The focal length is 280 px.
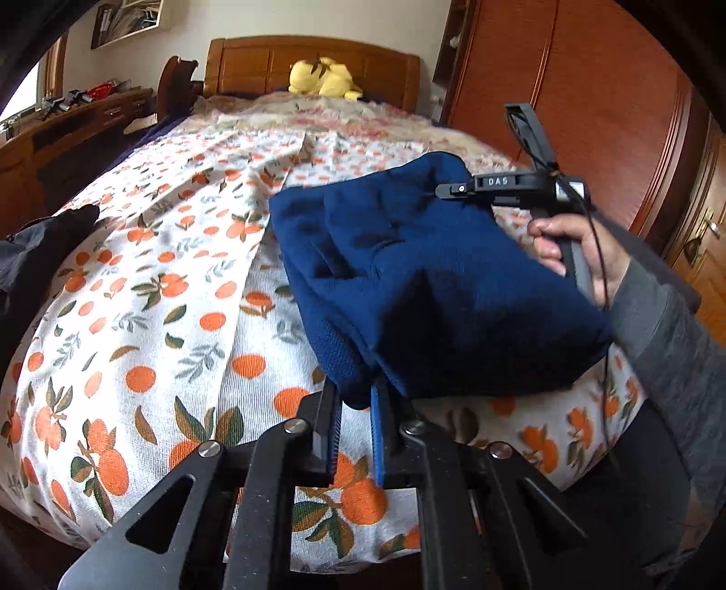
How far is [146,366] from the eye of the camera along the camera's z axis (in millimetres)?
134

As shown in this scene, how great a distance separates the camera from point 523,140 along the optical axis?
8.12 inches

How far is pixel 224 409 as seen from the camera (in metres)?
0.128

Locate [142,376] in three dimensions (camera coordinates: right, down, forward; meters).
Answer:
(-0.127, 0.041, 0.127)

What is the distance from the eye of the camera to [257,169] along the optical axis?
389 millimetres

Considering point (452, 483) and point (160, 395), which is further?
point (160, 395)

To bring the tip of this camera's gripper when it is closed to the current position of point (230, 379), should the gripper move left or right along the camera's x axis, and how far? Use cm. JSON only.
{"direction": "left", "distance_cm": 7.0}

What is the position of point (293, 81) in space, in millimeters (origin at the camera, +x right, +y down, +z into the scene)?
(-355, -1285, 1179)

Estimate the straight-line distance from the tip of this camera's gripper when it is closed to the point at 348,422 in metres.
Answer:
0.026

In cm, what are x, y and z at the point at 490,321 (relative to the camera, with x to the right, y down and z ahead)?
(6.5, 0.7, 12.6)

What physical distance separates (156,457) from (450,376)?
155 mm

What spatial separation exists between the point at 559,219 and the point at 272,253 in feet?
0.874

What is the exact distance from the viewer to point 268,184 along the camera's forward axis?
0.378m

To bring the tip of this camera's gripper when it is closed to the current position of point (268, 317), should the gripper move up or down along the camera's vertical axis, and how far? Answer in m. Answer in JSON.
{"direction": "up", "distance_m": 0.028}

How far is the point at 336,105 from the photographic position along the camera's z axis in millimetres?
1188

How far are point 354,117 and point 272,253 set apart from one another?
1.204m

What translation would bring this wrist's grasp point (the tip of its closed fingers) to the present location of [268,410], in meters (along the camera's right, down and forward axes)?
(-0.045, 0.018, 0.002)

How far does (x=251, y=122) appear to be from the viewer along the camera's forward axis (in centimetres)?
80.4

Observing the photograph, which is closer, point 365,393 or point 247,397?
point 365,393

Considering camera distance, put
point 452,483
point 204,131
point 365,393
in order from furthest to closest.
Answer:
point 204,131, point 365,393, point 452,483

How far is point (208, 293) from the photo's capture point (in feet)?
0.650

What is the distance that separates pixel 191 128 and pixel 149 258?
86.2cm

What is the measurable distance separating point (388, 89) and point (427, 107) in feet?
1.224

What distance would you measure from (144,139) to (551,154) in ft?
3.707

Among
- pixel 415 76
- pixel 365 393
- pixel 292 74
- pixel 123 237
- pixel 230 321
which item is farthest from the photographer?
pixel 415 76

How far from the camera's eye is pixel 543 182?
190 millimetres

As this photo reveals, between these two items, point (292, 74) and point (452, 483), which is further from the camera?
point (292, 74)
